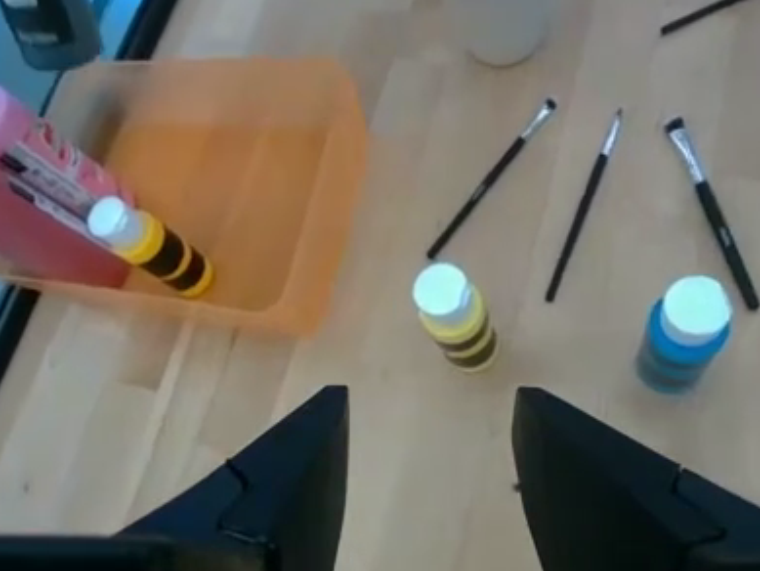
**Along the gripper's pointing direction, how far is the fingertip plane from the yellow striped bottle at column 452, row 317?
[a] 4.2 centimetres
[b] 6.9 centimetres
[c] 19.0 centimetres
[d] 11.5 centimetres**
[c]

**distance from fingertips to the blue bottle at column 684, row 331?
[a] 6.5 centimetres
[b] 20.0 centimetres
[c] 11.4 centimetres**
[b]

**What is the lateral distance, with direction, from the gripper tips to the yellow striped bottle at column 452, row 317?
[a] right 2.8 centimetres
[b] left 2.8 centimetres**
[a]

